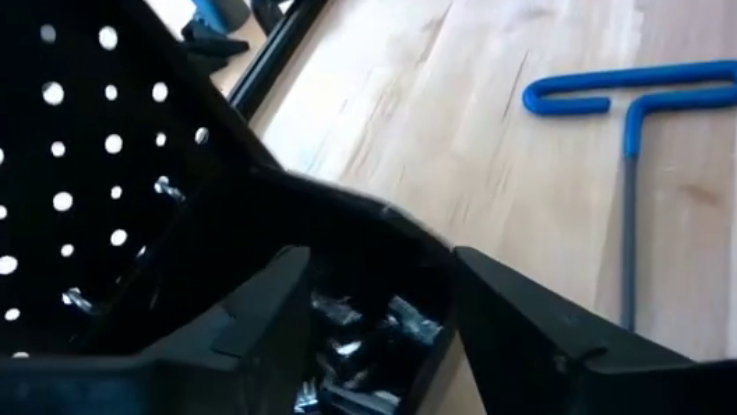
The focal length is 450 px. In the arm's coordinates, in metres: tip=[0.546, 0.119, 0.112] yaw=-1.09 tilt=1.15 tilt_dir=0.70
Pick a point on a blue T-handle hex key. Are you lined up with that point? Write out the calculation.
Blue T-handle hex key: at (688, 99)
Going straight down, the gripper lands at: (491, 405)
Gap right in the picture ≈ 0.125 m
Gap up in the picture ≈ 0.119 m
Picture right, in the arm's axes = (cos(yaw), sin(yaw)) = (cos(-1.09), sin(-1.09)) = (0.462, -0.887)
Picture up, in the arm's axes = (-sin(yaw), cos(yaw)) = (0.887, 0.462)
Move = gap right × picture right + gap up × picture up = 0.125 × (0.462, -0.887) + 0.119 × (0.887, 0.462) = (0.163, -0.056) m
Target = tip + move = (0.546, 0.119) + (0.163, -0.056) = (0.709, 0.063) m
Length of the move = √(0.163² + (-0.056)²) = 0.172 m
Lined up (within 0.02 m)? 0.172 ≥ 0.02, so no
